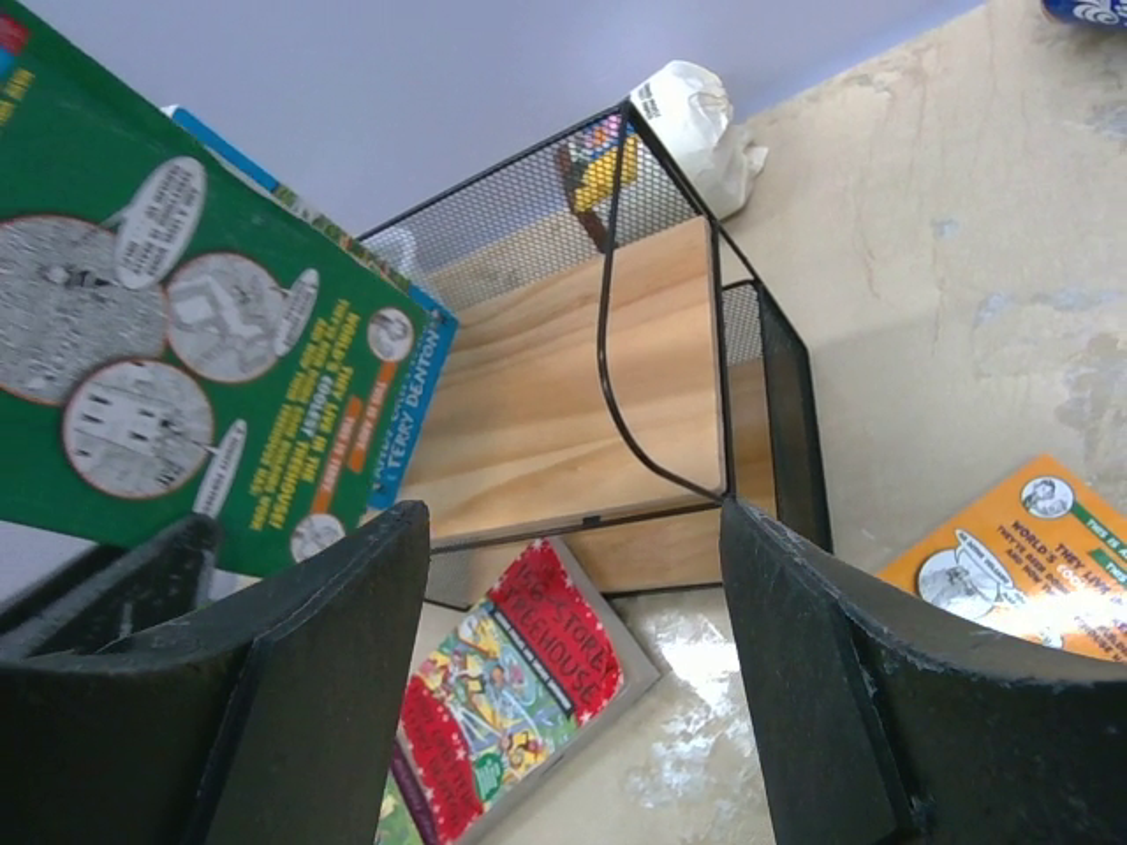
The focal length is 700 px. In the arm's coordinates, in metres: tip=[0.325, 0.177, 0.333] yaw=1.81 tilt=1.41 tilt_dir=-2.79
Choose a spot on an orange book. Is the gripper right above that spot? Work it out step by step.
Orange book: pixel (1027, 564)
Spot straight below the gripper: (907, 691)
Gap right in the image ≈ 0.073 m
Gap up in the image ≈ 0.052 m
Image right, in the arm's axes = (cos(yaw), sin(yaw)) = (cos(1.81), sin(1.81)) = (-0.237, 0.972)
Image up, in the arm's axes = (-sin(yaw), cos(yaw)) = (-0.972, -0.237)
Move = gap right × image right + gap up × image up = 0.073 × (-0.237, 0.972) + 0.052 × (-0.972, -0.237) = (-0.068, 0.059) m
Target = tip + move = (0.325, 0.177) + (-0.068, 0.059) = (0.257, 0.236) m
Length of the move = √((-0.068)² + 0.059²) = 0.090 m
Lined up (within 0.02 m)? 0.090 ≥ 0.02, so no
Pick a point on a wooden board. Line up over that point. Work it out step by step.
Wooden board: pixel (522, 449)
Spot straight below the gripper: (907, 691)
Gap right in the image ≈ -0.134 m
Gap up in the image ≈ 0.114 m
Image right, in the arm's axes = (cos(yaw), sin(yaw)) = (cos(1.81), sin(1.81)) = (-0.237, 0.972)
Image up, in the arm's axes = (-sin(yaw), cos(yaw)) = (-0.972, -0.237)
Move = gap right × image right + gap up × image up = -0.134 × (-0.237, 0.972) + 0.114 × (-0.972, -0.237) = (-0.079, -0.157) m
Target = tip + move = (0.325, 0.177) + (-0.079, -0.157) = (0.246, 0.020) m
Length of the move = √((-0.079)² + (-0.157)²) = 0.176 m
Lined up to begin with (within 0.02 m)? 0.176 ≥ 0.02, so no
